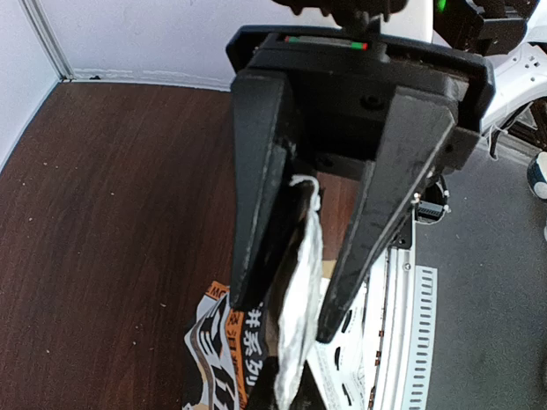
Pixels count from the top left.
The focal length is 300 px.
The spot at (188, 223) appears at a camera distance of 41 centimetres.
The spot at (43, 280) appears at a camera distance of 35 centimetres.
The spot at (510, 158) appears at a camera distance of 50 centimetres.
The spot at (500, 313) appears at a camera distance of 36 centimetres.
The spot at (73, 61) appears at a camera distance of 56 centimetres.
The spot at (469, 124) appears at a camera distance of 9 centimetres.
